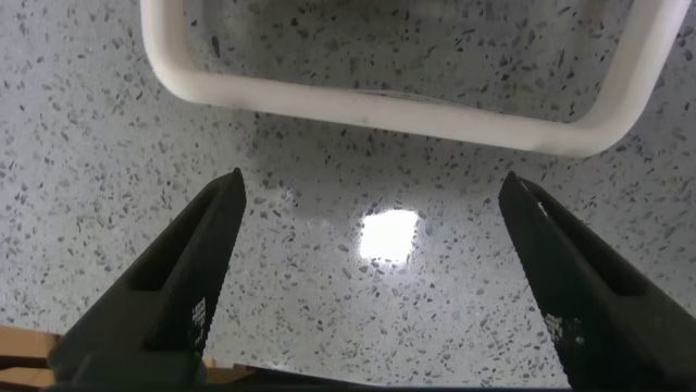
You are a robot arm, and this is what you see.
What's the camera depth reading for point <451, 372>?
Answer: 18.2cm.
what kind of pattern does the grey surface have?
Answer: it's covered in small, irregular dark specks.
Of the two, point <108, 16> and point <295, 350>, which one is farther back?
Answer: Point <295, 350>.
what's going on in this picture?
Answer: a gripper with two black fingers is over a speckled grey surface, with a white, rounded bar or rim that bends at both ends in front of it.
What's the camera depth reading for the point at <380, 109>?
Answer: 10.5cm.
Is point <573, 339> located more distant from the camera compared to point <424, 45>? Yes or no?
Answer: No.
